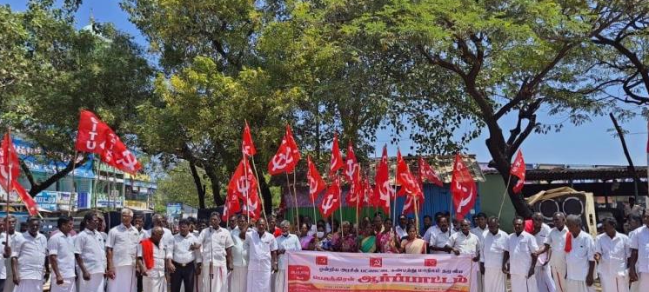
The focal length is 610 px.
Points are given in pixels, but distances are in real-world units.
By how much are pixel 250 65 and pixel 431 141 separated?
5174 mm

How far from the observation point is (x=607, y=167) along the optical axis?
2187 centimetres

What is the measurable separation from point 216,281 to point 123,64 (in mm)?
9879

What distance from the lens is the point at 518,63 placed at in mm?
13945

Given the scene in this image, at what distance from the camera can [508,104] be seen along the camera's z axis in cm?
1433

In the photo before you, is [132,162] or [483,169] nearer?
[132,162]

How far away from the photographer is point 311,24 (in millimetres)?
14491

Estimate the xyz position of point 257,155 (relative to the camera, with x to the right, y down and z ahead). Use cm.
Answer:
(-165, 22, 1499)

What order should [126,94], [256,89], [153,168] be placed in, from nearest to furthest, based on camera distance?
[256,89]
[126,94]
[153,168]

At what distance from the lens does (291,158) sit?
35.6ft

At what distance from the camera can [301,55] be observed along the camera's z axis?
15.2 metres

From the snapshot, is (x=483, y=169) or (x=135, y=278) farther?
(x=483, y=169)

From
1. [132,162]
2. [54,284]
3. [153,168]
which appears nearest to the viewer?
[54,284]

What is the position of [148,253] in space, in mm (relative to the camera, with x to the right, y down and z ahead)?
(-2558, 1562, 8917)

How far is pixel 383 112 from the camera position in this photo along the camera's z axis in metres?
13.6

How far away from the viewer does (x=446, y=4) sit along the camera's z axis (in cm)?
1202

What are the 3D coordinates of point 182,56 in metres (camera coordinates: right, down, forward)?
(-4.02, -2.55, 17.43)

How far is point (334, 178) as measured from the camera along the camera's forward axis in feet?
39.2

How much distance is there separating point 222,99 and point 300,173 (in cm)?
423

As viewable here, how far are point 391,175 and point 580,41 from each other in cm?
783

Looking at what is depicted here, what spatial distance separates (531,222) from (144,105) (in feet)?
33.2

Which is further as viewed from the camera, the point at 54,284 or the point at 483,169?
the point at 483,169

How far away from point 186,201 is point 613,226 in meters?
43.9
